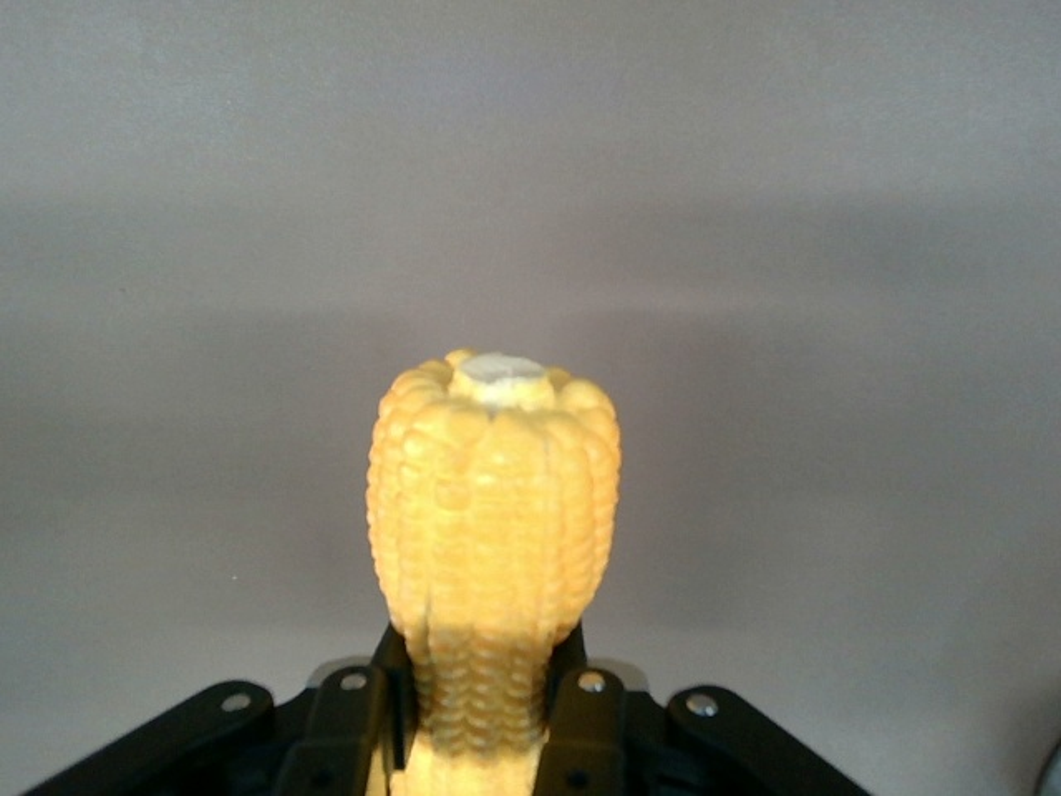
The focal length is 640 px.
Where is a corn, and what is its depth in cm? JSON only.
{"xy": [491, 496], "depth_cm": 11.2}
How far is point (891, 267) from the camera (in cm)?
25.8
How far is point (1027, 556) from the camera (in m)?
0.308
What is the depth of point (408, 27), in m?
0.229
